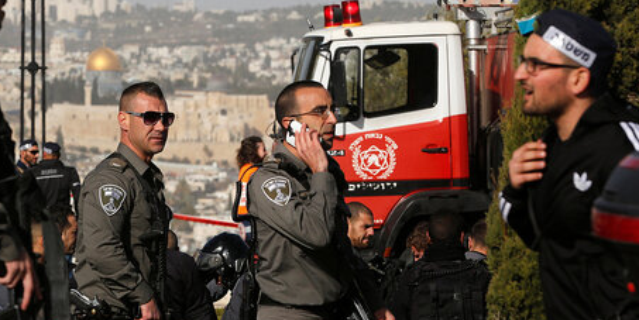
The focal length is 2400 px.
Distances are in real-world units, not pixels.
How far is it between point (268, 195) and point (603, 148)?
367cm

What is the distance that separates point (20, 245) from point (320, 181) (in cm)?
302

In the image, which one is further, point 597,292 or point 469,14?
point 469,14

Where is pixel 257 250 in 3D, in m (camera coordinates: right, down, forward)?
(-0.27, 0.39, 10.51)

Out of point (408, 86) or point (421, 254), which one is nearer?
point (421, 254)

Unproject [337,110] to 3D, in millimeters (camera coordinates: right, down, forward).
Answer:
(176, -473, 23022)

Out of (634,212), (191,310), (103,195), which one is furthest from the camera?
(191,310)

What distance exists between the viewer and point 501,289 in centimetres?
1167

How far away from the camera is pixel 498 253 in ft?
39.7

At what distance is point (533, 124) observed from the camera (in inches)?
452

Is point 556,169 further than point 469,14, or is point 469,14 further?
point 469,14

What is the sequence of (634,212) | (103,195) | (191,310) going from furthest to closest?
(191,310) > (103,195) > (634,212)

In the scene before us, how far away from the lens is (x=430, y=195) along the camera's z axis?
76.4ft

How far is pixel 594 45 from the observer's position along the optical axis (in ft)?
22.2

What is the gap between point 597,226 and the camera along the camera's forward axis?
606cm

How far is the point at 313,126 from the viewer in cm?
1067

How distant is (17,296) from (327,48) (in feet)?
54.8

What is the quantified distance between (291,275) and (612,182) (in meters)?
4.29

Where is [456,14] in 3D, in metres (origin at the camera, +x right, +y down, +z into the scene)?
(1.54, -1.64, 27.09)

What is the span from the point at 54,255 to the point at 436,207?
15.5m

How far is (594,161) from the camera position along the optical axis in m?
6.55

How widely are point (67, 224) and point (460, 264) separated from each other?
2691 millimetres

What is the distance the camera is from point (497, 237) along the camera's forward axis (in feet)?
39.5
